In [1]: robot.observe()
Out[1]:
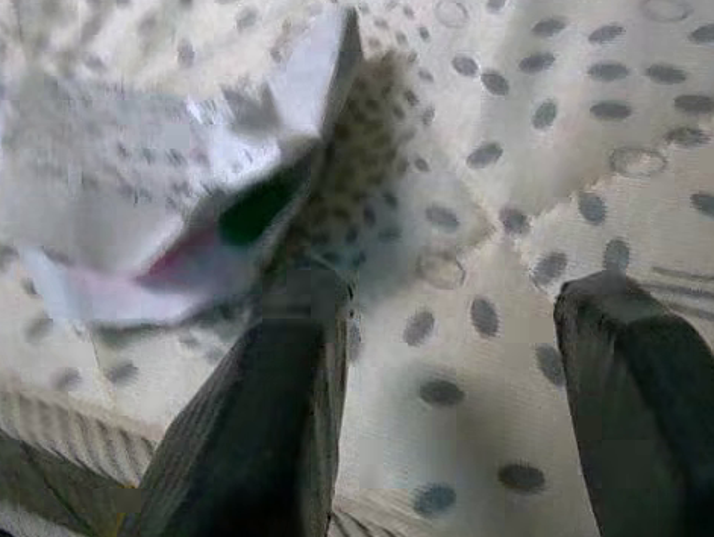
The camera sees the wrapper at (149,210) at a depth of 0.150 metres.
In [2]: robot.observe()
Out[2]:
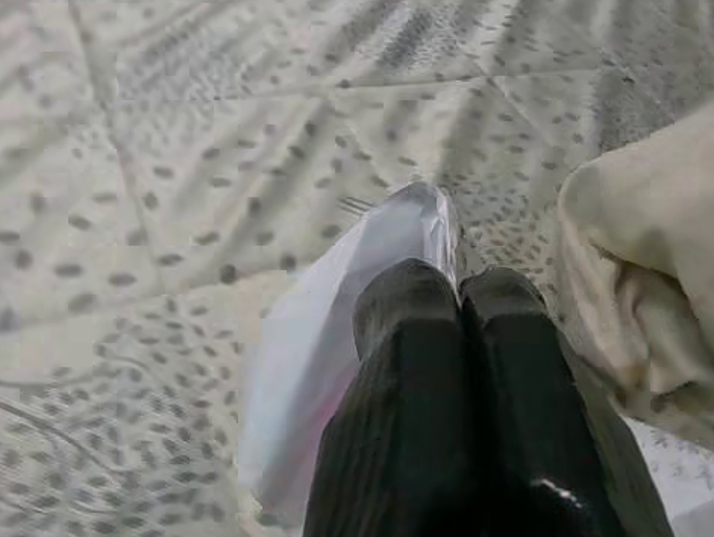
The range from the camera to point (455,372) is 0.065 metres.
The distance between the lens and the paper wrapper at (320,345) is 0.114 metres.
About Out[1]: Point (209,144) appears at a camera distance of 0.151 metres.
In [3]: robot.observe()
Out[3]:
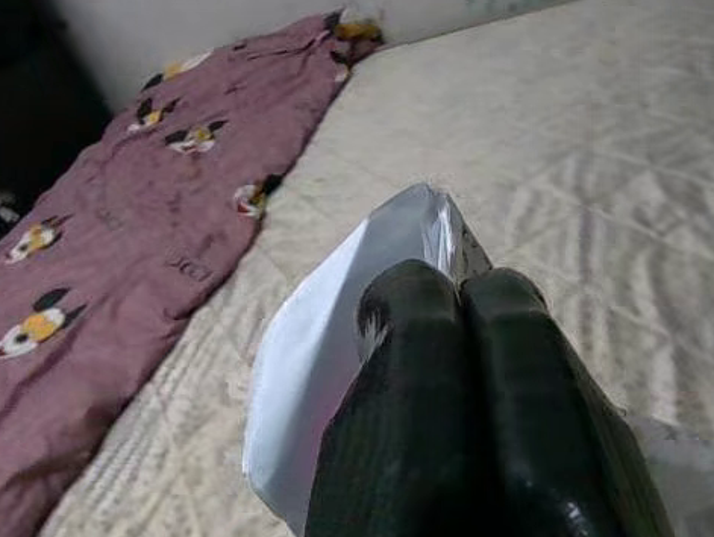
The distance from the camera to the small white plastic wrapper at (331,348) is 0.116 metres.
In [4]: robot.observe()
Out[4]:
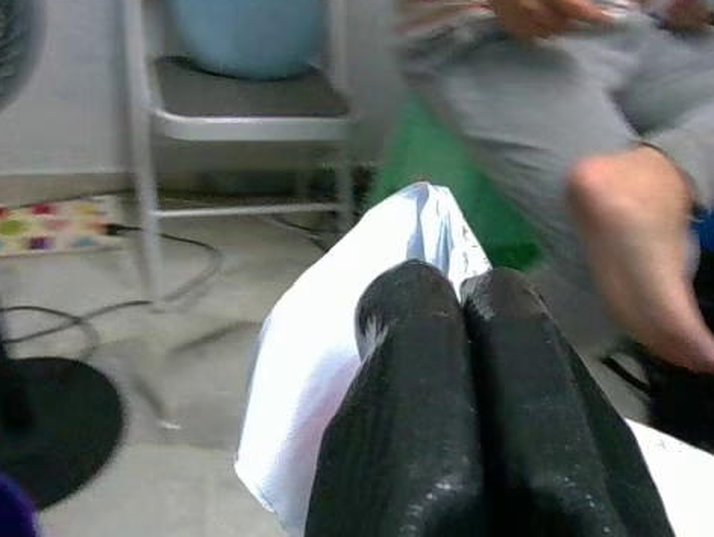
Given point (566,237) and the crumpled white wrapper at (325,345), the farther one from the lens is point (566,237).
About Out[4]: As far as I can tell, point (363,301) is 0.096 metres from the camera.
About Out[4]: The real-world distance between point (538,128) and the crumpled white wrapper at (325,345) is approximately 0.658 metres.
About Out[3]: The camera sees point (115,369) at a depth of 0.706 metres.
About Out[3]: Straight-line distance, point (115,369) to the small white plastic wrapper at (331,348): 0.653 metres.
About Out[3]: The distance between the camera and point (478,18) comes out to 1.198 metres.
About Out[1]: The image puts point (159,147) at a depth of 0.159 metres.
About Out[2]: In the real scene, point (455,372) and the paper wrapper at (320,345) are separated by 0.052 metres, point to point.
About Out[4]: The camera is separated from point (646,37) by 0.819 metres.
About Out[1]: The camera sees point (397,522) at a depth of 0.116 metres.
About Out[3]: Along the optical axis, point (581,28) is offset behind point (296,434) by 0.873 metres.
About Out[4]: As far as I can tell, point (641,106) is 0.811 metres from the camera.
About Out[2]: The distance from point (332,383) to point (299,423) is 0.009 metres.
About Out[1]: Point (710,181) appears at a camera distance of 0.126 metres.
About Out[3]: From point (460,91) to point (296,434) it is 0.931 metres.
